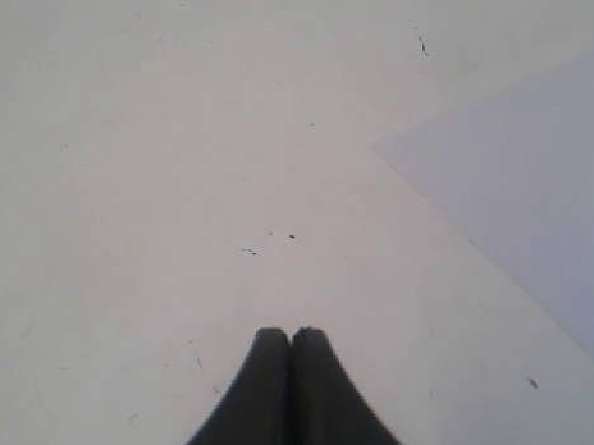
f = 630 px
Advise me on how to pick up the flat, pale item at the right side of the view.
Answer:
Slide a fingertip under one edge and lift it gently, as it looks thin and flat.
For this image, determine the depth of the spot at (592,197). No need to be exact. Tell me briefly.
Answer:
329mm, roughly.
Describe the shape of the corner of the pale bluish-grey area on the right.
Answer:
It is a pointed corner formed by two straight edges.
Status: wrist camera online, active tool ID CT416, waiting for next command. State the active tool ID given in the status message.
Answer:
The active tool ID is CT416.
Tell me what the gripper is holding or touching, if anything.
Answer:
The gripper doesn't appear to be holding anything.
